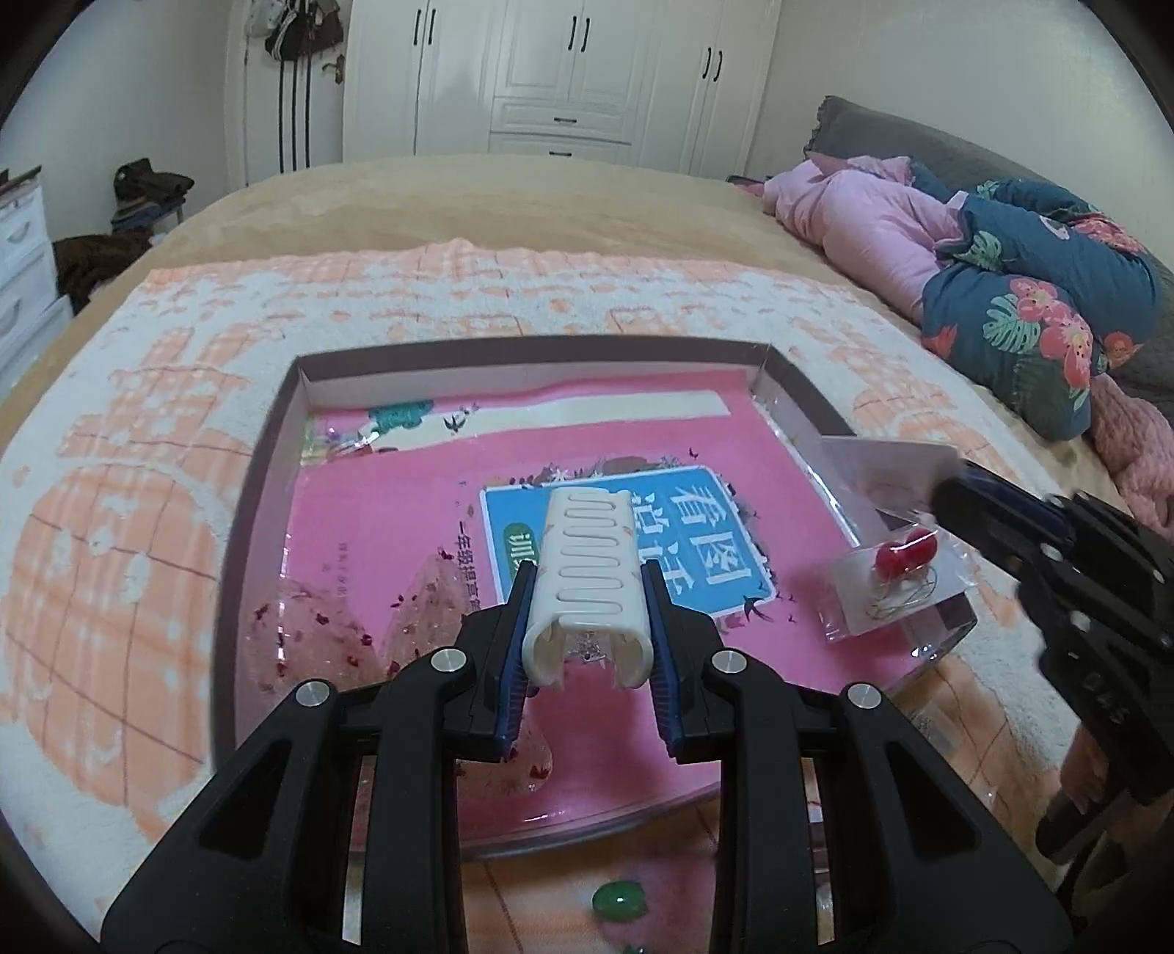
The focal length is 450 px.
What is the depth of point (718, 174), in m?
2.281
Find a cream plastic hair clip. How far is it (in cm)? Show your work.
Position in the image: (588, 573)
Edges: (535, 586), (642, 588)
Apparent size = sqrt((642 - 535)**2 + (588 - 586)**2) = 107 px
Actual size ~ 2.5 cm
Distance = focal length * actual size / apparent size = 450 * 2.5 / 107 = 10.5 cm
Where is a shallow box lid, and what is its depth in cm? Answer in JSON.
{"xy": [287, 412], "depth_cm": 18.6}
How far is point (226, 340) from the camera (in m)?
0.264
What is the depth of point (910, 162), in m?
0.980
